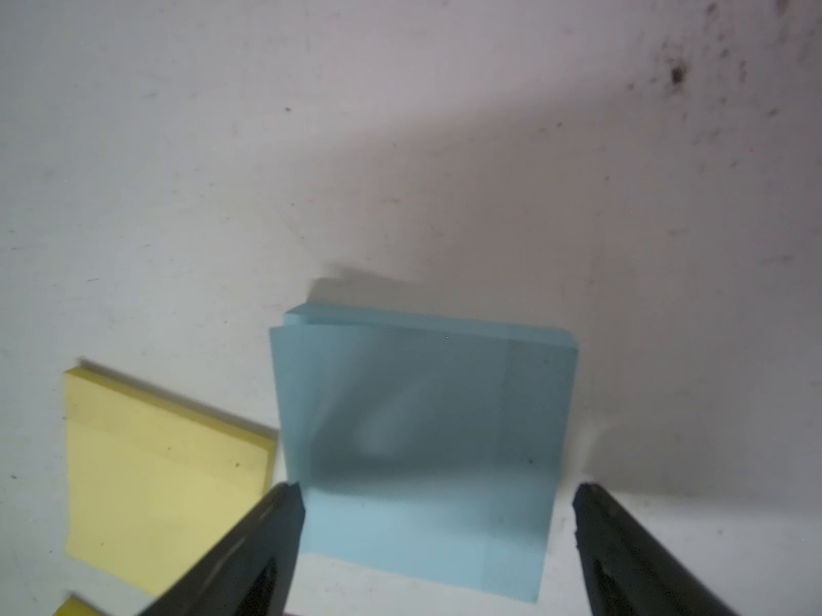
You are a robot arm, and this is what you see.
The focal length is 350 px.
**How far is it from the fingertips to the light blue sticky note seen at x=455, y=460?**
12mm

